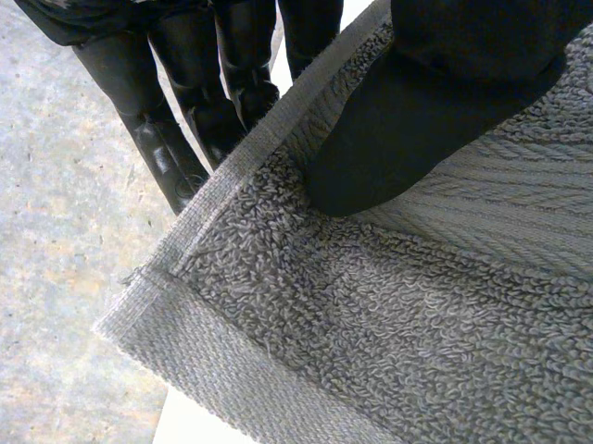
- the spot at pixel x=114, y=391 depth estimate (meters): 0.50
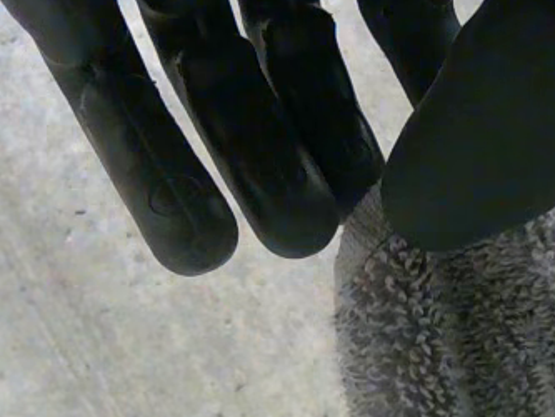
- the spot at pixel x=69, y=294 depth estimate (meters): 0.72
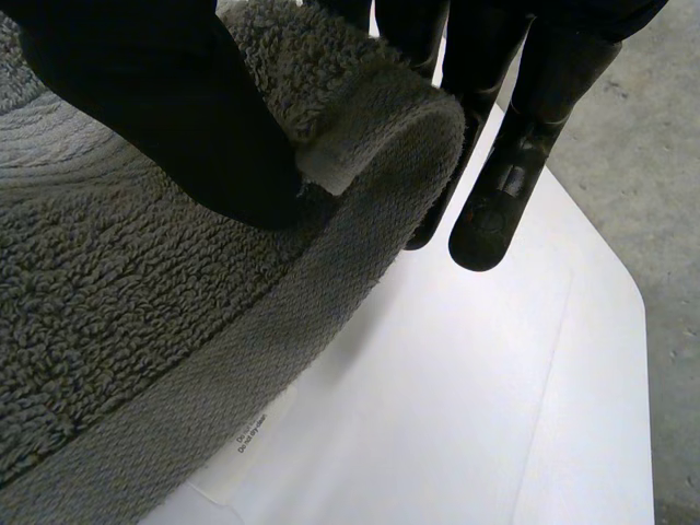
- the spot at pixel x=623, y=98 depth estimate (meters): 0.48
